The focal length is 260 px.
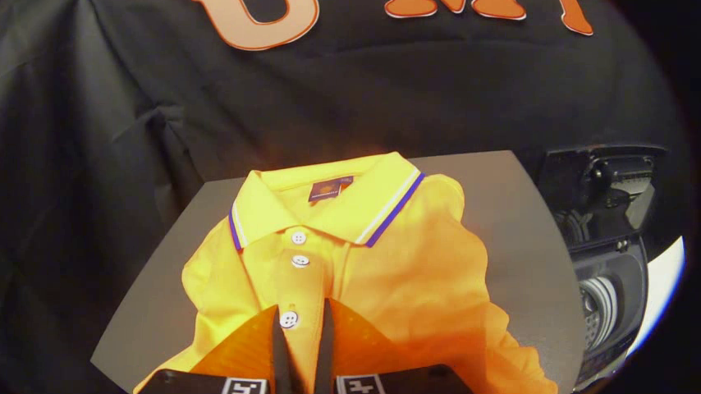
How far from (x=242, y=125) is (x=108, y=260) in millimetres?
607

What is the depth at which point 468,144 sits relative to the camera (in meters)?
0.70

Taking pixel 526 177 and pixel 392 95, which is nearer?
pixel 526 177

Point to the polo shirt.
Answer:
[395, 280]

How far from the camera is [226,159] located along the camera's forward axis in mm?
775

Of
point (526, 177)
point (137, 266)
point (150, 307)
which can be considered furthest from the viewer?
point (137, 266)

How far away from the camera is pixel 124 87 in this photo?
450 millimetres

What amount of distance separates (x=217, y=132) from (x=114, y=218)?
0.43 meters

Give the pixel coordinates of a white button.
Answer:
[288,318]

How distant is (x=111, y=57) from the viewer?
1.252ft

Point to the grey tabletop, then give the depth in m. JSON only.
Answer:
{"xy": [509, 222], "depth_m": 0.223}

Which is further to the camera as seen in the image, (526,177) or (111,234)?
(111,234)

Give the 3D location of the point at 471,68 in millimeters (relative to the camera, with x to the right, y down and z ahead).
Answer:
(326, -364, 543)

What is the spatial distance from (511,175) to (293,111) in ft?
1.94

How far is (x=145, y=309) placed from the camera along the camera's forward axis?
0.20 meters

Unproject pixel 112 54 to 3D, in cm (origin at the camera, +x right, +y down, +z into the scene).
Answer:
(-62.4, -46.3, 38.0)

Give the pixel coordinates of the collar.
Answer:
(336, 209)

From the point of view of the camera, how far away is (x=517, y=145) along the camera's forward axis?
0.68 metres

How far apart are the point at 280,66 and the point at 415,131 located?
0.41m

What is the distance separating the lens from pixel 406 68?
0.57 metres

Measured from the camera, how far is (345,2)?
0.45 m

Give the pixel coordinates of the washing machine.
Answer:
(608, 288)
